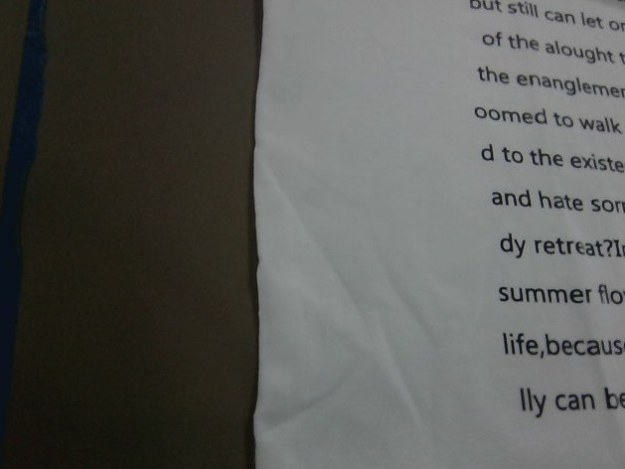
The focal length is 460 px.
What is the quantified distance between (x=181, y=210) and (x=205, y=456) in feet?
0.301

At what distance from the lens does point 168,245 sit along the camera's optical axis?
0.180m

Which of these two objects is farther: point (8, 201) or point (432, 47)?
point (432, 47)

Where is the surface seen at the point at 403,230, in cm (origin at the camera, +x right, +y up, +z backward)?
(4.0, 0.2, -20.1)

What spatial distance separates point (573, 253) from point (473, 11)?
0.447 ft

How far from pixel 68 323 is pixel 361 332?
0.357ft

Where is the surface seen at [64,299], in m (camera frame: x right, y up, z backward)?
(-0.090, -0.024, -0.167)

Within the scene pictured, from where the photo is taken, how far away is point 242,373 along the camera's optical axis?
0.172 meters

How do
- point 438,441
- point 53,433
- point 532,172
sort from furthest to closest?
point 532,172, point 438,441, point 53,433

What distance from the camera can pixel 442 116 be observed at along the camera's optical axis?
22.2 cm

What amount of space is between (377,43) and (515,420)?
18.1 centimetres

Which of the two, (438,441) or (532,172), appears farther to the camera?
(532,172)

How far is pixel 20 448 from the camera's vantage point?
15.2 cm

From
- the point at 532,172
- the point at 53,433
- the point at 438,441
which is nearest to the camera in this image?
the point at 53,433

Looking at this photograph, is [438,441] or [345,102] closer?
[438,441]

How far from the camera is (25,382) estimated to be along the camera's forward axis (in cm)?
15.7

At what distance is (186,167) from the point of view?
19.0 centimetres

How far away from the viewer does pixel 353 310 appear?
18.6 centimetres

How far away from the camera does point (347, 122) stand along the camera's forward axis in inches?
8.31

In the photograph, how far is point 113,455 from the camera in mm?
156

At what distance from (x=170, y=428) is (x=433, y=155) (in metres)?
0.159

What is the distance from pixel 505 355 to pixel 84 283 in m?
0.170

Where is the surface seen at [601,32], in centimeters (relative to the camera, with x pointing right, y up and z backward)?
(16.4, 11.5, -26.1)
